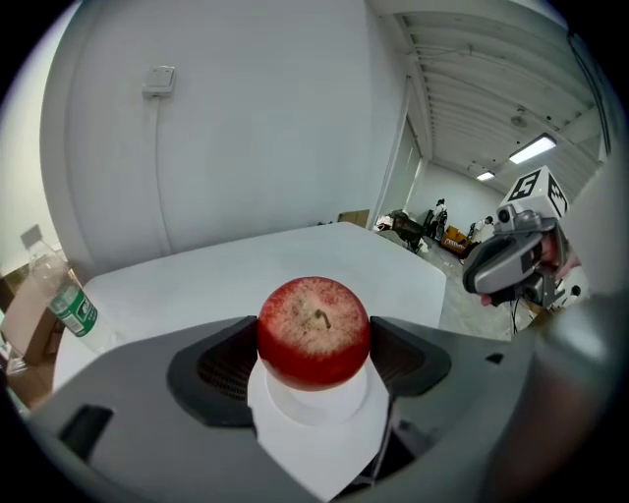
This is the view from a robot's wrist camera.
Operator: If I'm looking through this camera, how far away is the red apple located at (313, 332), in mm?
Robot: The red apple located at (313, 332) sits about 66 millimetres away.
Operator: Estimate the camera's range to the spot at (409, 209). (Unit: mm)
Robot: The camera is 4626 millimetres from the spot at (409, 209).
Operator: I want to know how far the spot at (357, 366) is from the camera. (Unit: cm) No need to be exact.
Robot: I'd say 7 centimetres.
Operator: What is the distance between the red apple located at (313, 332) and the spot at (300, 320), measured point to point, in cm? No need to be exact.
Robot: Straight line: 1 centimetre.
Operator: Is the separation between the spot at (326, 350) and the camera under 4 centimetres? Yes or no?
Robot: No
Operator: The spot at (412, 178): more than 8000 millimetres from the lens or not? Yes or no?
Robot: No
